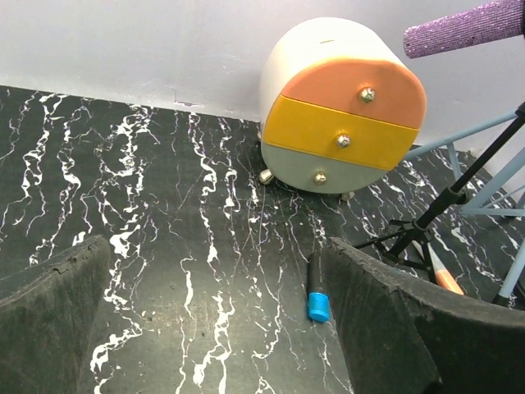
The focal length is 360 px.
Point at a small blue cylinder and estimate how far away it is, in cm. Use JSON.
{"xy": [319, 304], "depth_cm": 45.9}
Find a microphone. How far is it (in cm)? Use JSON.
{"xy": [488, 24], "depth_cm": 35.8}
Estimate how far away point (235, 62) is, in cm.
70.1
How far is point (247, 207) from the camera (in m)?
0.576
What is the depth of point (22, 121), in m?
0.597
